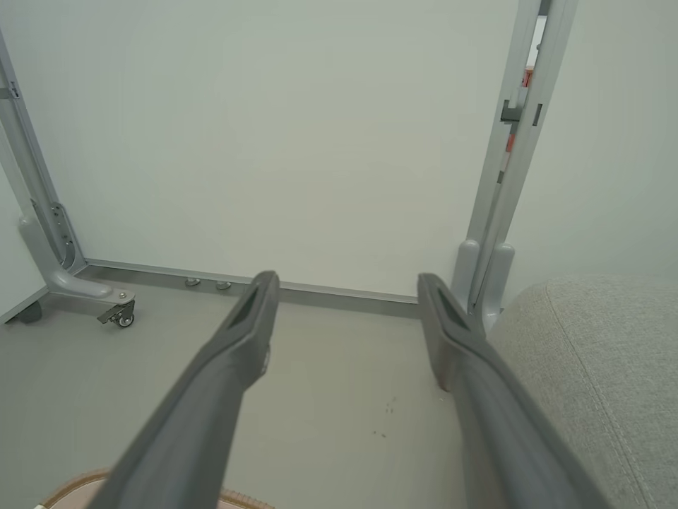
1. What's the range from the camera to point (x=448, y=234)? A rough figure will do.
~69 cm
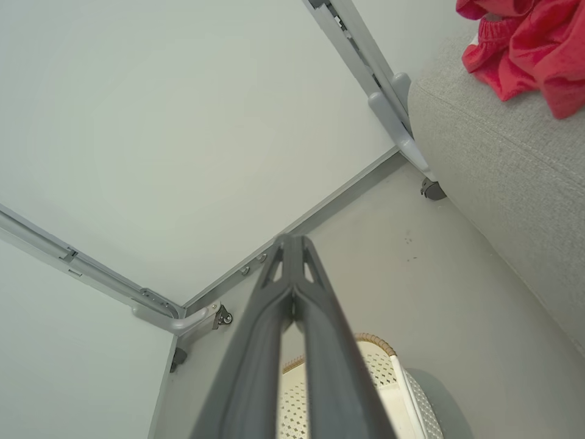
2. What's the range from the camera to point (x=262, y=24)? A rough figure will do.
~63 cm
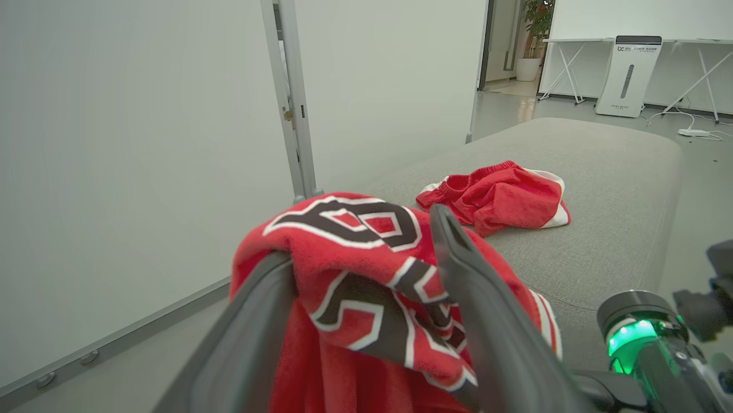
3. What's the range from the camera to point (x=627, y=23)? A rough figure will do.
~267 cm
